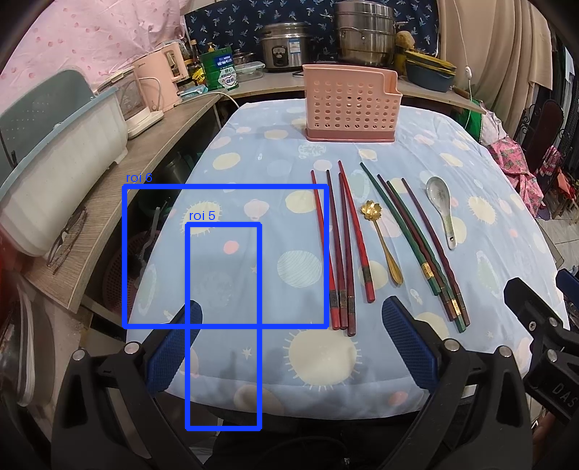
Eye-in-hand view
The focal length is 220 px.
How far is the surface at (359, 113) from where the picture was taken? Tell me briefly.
Somewhere near 350 mm.
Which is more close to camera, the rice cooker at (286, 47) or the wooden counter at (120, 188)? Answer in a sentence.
The wooden counter sits closer.
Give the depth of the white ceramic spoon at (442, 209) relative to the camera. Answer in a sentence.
That's 271 mm.
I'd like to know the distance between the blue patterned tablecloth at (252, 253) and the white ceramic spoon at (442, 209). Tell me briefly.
273 mm or so.
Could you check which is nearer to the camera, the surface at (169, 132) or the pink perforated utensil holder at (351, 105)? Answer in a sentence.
The pink perforated utensil holder at (351, 105) sits closer.
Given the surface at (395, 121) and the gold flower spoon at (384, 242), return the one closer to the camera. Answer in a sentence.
The gold flower spoon at (384, 242) is nearer the lens.
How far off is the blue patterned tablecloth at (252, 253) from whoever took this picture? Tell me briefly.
Roughly 256 mm from the viewpoint.
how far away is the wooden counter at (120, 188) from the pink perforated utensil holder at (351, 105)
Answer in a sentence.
It's about 444 mm.
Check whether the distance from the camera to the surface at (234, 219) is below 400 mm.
yes
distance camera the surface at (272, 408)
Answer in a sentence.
The camera is 160 mm from the surface at (272, 408).
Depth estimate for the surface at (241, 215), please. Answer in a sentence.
I'd say 295 mm.
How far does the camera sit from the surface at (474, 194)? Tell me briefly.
284 mm or so.
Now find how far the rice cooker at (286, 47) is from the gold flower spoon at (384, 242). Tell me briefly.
Just about 961 mm.
